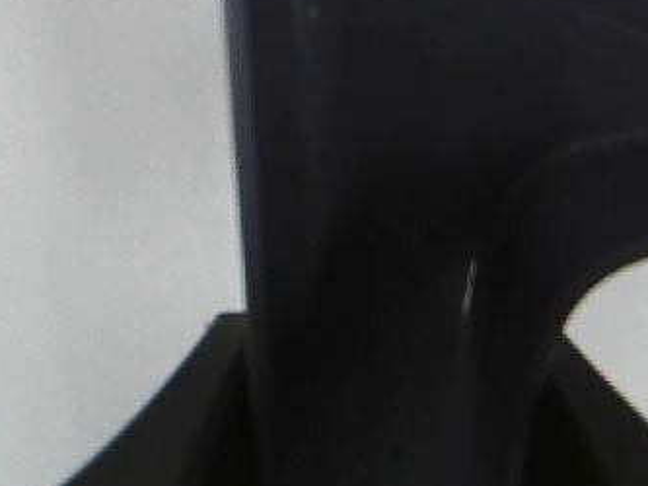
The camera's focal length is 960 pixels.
**Of pixel (108, 401) and pixel (553, 135), which sits deeper in the scene?**
Pixel (108, 401).

**Of pixel (191, 288) and pixel (567, 98), which sits deeper in the scene?**
Pixel (191, 288).

**what depth is pixel (504, 203) at
Answer in millimeters.**
187 mm.

**Next, the distance between pixel (553, 135) and pixel (504, 203). Answer in millimeters.**
16 mm.

**Depth of pixel (645, 84) from the viewer in millimeters?**
177 mm.

**i need the depth for pixel (288, 67)
Answer in millimeters.**
182 mm.

**Between pixel (288, 67) and pixel (645, 84), what's the distance in millimeters?**
68 mm.

